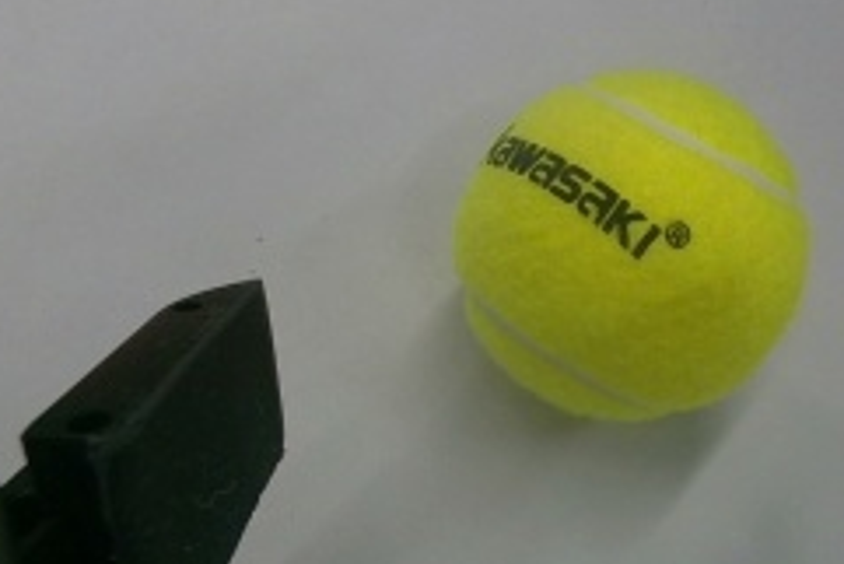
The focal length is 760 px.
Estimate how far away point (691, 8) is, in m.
0.234
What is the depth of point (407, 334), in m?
0.170
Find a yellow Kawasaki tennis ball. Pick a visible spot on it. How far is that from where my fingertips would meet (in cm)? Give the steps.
Where the fingertips would meet: pixel (555, 359), depth: about 10.8 cm
Yellow Kawasaki tennis ball: pixel (632, 229), depth: about 12.0 cm
Forward = object depth - fingertip depth = 12.0 - 10.8 = 1.2 cm
Right of the fingertips: about 1.3 cm
Down from the fingertips: about -2.1 cm
Straight-line distance = sqrt(forward^2 + right^2 + down^2) = sqrt(1.2^2 + 1.3^2 + (-2.1)^2) = 2.7 cm
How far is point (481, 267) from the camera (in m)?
0.136
